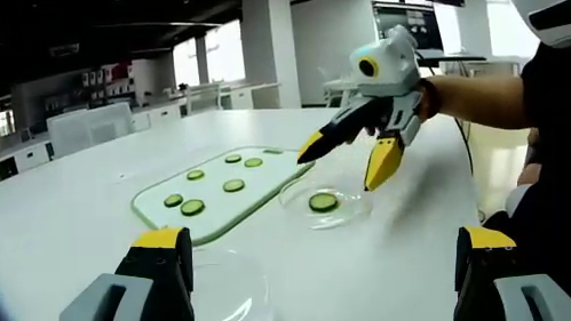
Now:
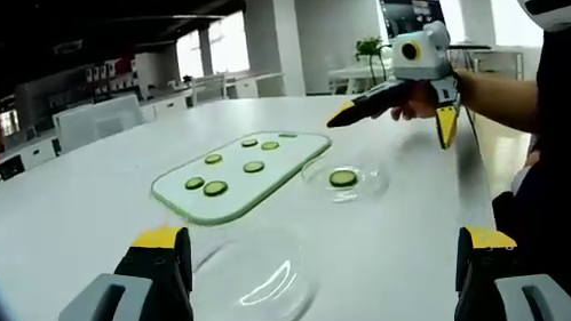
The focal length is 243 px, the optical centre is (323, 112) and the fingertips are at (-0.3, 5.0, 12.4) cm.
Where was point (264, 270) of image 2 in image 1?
[234, 299]
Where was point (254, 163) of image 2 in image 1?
[235, 182]
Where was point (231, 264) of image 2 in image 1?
[202, 292]
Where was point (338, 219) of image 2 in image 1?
[315, 248]
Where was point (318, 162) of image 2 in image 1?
[297, 184]
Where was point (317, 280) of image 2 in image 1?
[285, 314]
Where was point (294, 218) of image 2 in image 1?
[267, 247]
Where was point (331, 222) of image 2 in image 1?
[305, 251]
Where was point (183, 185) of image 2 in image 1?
[162, 202]
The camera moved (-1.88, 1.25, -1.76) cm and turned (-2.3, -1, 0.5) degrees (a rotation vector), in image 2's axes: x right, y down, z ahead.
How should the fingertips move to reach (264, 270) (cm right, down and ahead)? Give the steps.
In image 1: (234, 299)
Lens distortion: too large to triangulate
Depth ≈ 15.7 cm
Right of the camera ≈ -4.6 cm
Down from the camera ≈ 12.4 cm
Offset = (right, down, depth) − fingertips = (-4.6, 12.4, 15.7) − (-0.3, 5.0, 12.4) = (-4.3, 7.4, 3.3) cm
Between the fingers? no
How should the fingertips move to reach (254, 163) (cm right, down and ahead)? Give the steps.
In image 1: (235, 182)
Lens distortion: too large to triangulate
Depth ≈ 34.6 cm
Right of the camera ≈ -10.3 cm
Down from the camera ≈ 7.6 cm
Offset = (right, down, depth) − fingertips = (-10.3, 7.6, 34.6) − (-0.3, 5.0, 12.4) = (-10.0, 2.6, 22.2) cm
Between the fingers? no
